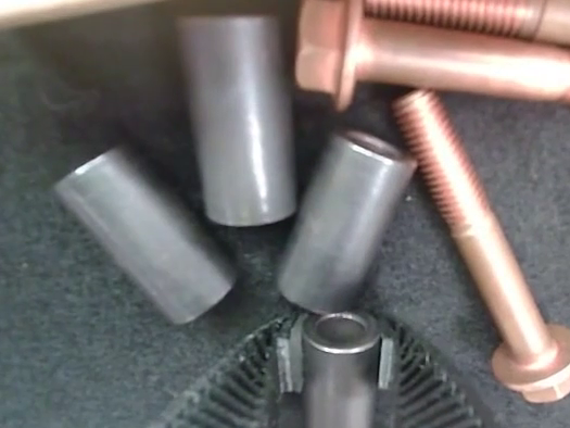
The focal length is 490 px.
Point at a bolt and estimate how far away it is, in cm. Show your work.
Pixel: (536, 361)
Opposite edges: (396, 116), (561, 398)
Size in pixels = √((561 - 396)² + (398 - 116)²) = 327 px
Real size ≈ 8.5 cm
Distance from the camera = focal length · real size / size in pixels = 490 · 8.5 / 327 = 12.7 cm
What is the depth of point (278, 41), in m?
0.10
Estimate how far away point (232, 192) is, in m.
0.10
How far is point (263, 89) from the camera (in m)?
0.10
